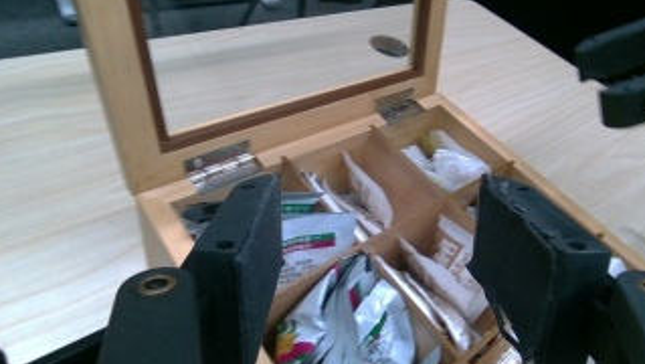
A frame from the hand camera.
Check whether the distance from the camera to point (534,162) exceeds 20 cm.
yes
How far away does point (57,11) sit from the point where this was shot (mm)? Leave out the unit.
1561
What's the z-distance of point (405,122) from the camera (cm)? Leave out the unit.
31
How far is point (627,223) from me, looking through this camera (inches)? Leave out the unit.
15
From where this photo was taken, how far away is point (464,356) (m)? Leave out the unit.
0.19
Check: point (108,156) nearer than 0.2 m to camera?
no
